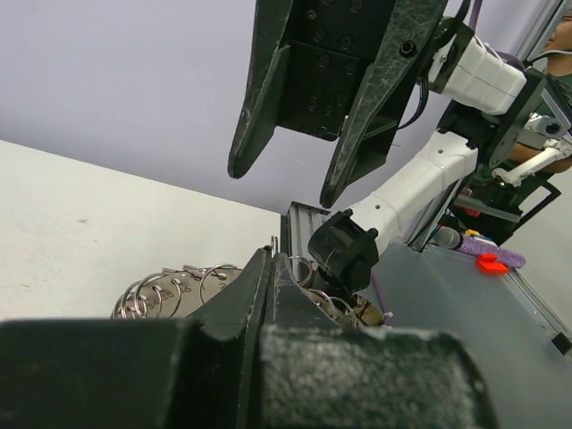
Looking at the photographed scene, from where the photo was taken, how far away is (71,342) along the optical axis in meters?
0.03

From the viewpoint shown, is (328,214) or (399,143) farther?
(328,214)

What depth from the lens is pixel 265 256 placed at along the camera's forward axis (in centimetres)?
13.4

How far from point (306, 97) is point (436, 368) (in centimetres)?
19.3

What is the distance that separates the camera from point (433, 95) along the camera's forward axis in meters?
0.67

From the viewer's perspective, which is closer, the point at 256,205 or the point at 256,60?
the point at 256,60

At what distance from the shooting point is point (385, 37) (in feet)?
0.52

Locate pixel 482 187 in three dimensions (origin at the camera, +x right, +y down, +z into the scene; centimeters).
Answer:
(75.9, -12.0, 133.7)

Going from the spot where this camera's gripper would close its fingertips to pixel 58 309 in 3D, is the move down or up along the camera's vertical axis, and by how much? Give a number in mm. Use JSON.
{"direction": "down", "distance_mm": 87}

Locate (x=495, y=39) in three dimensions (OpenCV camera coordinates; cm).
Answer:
(38.2, -32.3, 62.7)

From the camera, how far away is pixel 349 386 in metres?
0.03

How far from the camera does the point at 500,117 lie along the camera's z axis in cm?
44.9

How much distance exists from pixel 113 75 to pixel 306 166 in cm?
40.9

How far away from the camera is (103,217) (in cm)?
55.7

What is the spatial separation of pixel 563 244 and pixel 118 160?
232.9 cm

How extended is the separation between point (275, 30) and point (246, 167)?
6.6 centimetres

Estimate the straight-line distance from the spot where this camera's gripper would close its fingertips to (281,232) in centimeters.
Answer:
53.4

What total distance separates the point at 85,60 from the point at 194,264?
438mm

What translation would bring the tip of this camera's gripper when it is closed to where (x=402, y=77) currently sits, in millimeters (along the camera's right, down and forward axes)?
(59, -82, 10)

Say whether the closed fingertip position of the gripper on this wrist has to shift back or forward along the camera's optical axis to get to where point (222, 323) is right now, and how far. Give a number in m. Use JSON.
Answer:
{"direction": "back", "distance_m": 0.075}

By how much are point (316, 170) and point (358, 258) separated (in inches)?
13.70

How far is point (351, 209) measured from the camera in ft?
1.53

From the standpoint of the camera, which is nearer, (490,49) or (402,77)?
(402,77)

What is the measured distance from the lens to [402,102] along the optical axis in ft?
0.61

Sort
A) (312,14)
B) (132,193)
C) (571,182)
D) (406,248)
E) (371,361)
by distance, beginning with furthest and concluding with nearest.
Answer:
(571,182) → (406,248) → (132,193) → (312,14) → (371,361)

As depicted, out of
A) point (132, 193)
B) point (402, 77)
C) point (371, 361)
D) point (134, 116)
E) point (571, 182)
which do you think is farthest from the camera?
point (571, 182)

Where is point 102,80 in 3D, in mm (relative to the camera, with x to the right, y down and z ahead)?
(-341, -258, 653)
